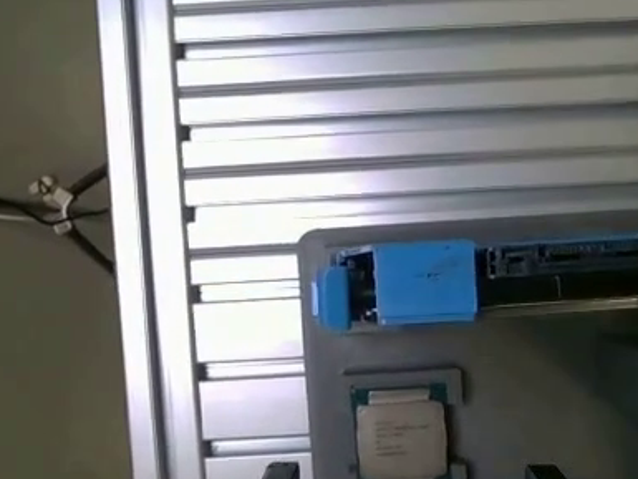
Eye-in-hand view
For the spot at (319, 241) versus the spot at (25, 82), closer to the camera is the spot at (319, 241).
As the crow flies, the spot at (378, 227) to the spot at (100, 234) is 78.7 centimetres.
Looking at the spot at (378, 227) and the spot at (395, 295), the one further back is the spot at (378, 227).
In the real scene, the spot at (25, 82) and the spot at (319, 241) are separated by 100.4 centimetres, point to point.
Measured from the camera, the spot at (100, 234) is 101.9 centimetres away.
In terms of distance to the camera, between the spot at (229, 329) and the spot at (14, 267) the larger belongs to the spot at (14, 267).
